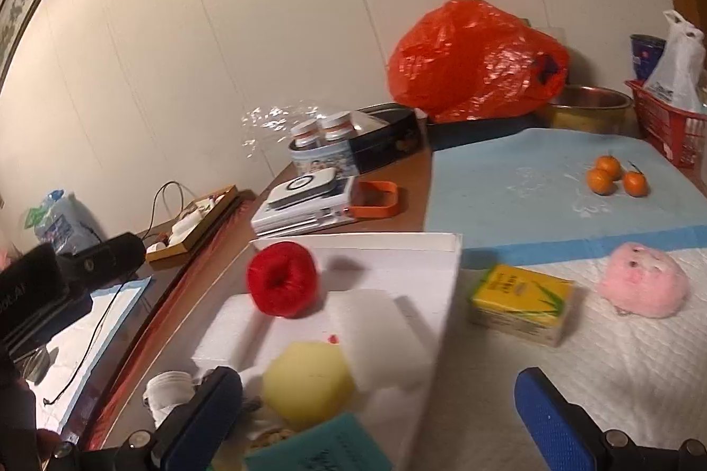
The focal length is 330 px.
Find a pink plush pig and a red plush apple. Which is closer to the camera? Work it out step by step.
Pink plush pig: pixel (643, 285), depth ≈ 17.7 cm
Red plush apple: pixel (282, 277), depth ≈ 29.1 cm
Compare the depths: 17.7 < 29.1
Answer: pink plush pig
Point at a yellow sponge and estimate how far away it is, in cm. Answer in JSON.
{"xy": [308, 385], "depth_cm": 20.8}
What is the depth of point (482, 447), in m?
0.171
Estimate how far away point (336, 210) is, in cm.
40.2
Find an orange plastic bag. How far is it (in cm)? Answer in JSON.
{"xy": [474, 61], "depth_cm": 41.9}
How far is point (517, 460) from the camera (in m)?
0.158
